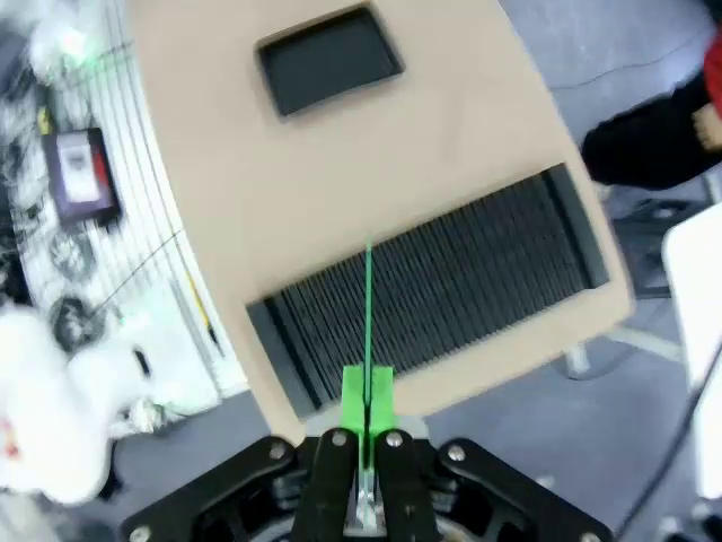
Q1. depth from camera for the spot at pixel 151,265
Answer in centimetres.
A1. 72.3 cm.

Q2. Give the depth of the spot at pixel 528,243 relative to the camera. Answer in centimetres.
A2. 52.2 cm.

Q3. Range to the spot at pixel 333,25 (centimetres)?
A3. 53.8 cm.

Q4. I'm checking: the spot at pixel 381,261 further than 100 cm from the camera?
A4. No.

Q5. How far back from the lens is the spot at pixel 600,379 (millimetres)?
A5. 1427 mm.

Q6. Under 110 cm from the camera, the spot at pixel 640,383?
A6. No.

